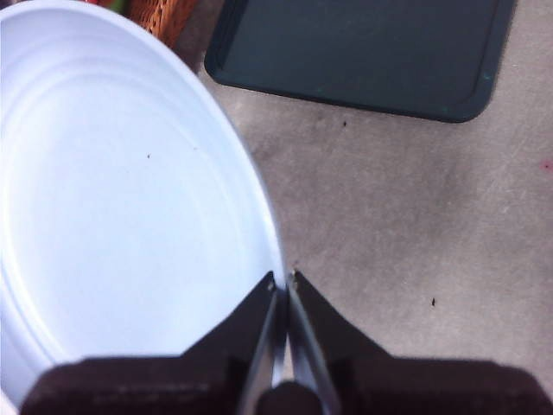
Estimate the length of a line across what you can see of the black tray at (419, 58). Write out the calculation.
Actual size ≈ 27.1 cm
Edges: (205, 60), (498, 60)
Size in pixels = 498 - 205 = 293 px
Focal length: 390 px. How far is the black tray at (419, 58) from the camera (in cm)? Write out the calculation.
Distance = focal length × actual size / size in pixels = 390 × 27.1 / 293 = 36.1 cm
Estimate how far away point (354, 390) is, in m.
0.057
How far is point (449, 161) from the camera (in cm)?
31.8
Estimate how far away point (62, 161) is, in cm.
17.5
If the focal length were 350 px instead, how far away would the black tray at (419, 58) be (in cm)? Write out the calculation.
Distance = focal length × actual size / size in pixels = 350 × 27.1 / 293 = 32.4 cm
